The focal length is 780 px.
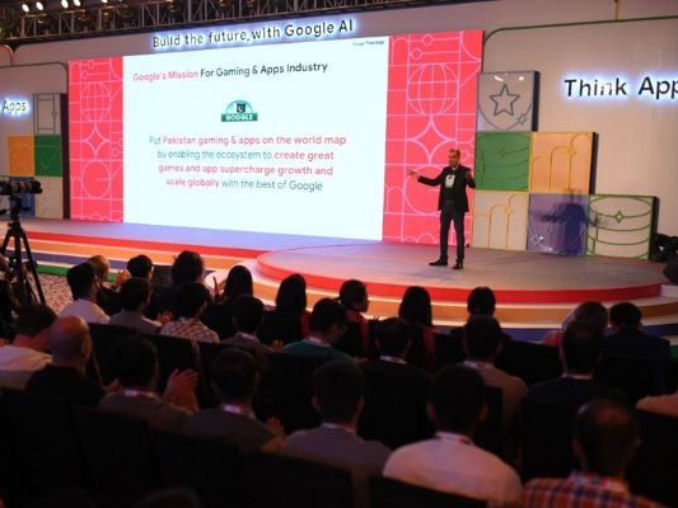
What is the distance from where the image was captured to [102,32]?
44.7 feet

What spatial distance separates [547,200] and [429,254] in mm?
1715

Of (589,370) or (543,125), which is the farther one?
(543,125)

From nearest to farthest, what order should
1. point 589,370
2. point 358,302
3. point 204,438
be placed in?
point 204,438 → point 589,370 → point 358,302

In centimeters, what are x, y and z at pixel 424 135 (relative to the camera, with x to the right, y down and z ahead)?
(117, -163, 1077)

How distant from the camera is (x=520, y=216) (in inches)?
403

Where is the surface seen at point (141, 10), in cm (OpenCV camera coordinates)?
(-334, -413, 1307)

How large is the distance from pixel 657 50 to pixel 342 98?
4128 mm

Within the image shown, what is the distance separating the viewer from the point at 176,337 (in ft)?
11.7

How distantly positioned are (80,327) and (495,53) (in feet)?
28.1

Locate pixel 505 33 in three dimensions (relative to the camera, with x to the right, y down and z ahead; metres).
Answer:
(2.17, -2.88, 10.30)

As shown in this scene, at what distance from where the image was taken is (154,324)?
4.26 metres

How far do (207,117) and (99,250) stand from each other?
3005 mm

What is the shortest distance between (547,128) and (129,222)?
7329 mm

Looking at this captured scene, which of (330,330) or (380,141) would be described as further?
(380,141)

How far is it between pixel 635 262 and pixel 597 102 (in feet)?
6.72

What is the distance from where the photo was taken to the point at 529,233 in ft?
33.5

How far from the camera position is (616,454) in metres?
1.91

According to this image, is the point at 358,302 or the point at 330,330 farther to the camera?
the point at 358,302

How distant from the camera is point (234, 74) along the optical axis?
40.4 feet

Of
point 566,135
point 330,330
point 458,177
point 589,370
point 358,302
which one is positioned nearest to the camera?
point 589,370

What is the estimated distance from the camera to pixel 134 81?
13.3 m

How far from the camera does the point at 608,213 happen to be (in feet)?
32.0
